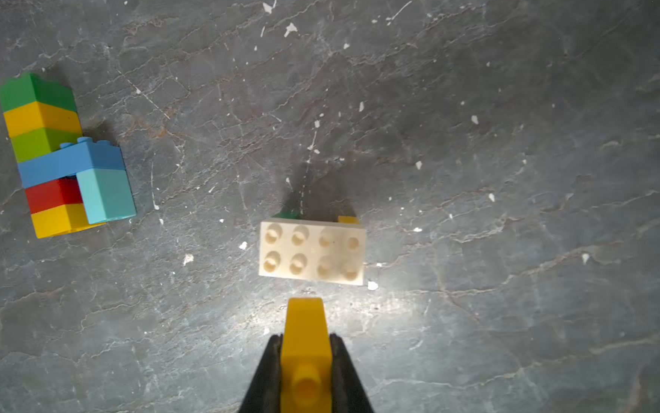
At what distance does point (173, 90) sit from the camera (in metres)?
0.202

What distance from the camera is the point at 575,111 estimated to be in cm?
20.2

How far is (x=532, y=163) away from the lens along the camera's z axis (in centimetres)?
20.5

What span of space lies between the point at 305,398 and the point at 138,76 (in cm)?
25.5

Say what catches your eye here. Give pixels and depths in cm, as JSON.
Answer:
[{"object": "yellow brick", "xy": [306, 320], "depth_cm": 9.5}]

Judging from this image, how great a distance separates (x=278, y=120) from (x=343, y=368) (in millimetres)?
175

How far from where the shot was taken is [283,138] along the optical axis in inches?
8.05

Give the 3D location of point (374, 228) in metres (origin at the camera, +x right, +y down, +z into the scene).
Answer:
(0.035, 0.017, 0.210)

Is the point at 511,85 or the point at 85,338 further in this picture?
the point at 85,338

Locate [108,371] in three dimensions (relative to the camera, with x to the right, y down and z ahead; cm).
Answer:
(-20.9, 14.5, 22.3)

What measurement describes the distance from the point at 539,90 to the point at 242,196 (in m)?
0.241

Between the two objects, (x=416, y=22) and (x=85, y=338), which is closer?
(x=416, y=22)

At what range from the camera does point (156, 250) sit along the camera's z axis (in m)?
0.213

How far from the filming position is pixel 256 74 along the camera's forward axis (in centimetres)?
20.0

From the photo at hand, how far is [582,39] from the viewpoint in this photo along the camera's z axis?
19.8cm

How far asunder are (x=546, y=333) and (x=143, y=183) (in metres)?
0.351

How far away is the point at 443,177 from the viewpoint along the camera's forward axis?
0.676 feet
